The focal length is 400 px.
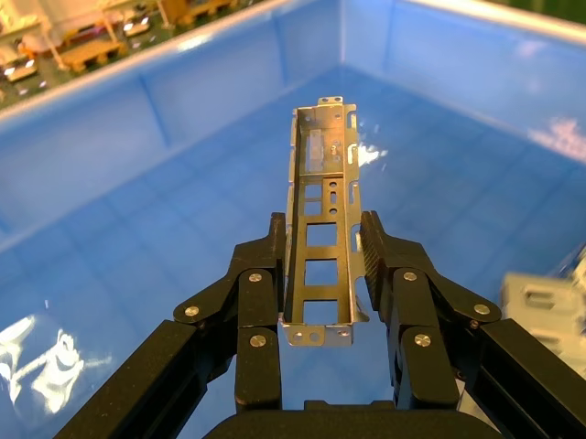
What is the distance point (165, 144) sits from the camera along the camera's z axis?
31.6 cm

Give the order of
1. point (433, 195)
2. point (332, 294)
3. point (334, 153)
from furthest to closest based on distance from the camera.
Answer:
point (433, 195)
point (334, 153)
point (332, 294)

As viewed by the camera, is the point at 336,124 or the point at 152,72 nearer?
the point at 336,124

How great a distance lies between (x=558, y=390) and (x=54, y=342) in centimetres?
23.6

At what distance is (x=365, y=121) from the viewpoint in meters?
0.333

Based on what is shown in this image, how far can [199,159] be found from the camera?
318mm

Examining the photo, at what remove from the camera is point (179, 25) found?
3.315 meters

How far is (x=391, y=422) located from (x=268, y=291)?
54mm

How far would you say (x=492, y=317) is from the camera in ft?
0.338

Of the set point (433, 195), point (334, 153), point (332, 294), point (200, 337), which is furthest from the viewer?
point (433, 195)

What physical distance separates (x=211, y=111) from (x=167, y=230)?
0.115m

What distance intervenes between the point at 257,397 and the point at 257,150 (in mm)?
258

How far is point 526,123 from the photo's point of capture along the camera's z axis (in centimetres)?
29.4

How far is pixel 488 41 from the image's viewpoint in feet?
0.946

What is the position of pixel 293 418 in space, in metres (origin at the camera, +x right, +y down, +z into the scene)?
(0.000, 0.035, 0.068)

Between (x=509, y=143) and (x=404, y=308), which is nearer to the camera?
(x=404, y=308)

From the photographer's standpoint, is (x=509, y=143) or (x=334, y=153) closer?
(x=334, y=153)

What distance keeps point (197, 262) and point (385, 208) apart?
0.127 metres

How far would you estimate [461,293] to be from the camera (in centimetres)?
11.4

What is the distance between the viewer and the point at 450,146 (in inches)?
11.83

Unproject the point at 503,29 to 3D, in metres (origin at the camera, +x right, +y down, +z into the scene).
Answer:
(0.148, -0.134, 0.277)

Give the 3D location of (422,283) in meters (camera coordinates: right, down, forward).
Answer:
(0.037, 0.019, 0.114)

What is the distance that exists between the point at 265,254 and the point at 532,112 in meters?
0.256
